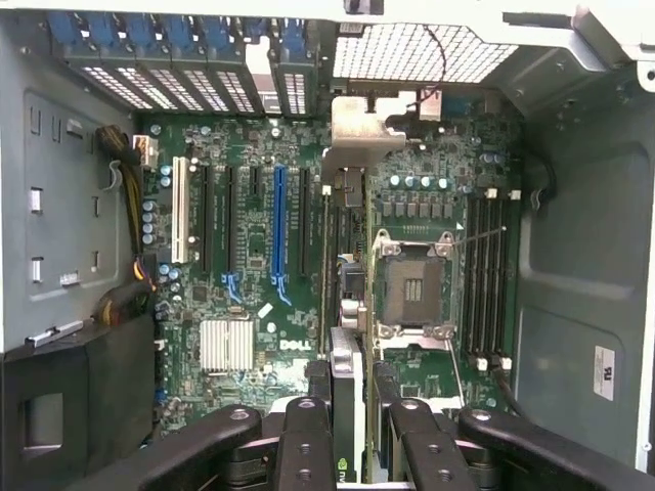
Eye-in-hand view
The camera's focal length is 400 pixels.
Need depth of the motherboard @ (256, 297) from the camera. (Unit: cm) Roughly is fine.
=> About 34 centimetres.
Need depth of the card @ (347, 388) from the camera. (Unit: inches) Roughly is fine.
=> About 5 inches.
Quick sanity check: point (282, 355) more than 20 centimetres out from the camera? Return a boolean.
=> True
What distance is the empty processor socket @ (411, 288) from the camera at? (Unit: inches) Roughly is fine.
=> About 14 inches.
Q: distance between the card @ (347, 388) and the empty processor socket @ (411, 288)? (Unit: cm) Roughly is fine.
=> About 23 centimetres.
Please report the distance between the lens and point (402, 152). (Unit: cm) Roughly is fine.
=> About 34 centimetres.
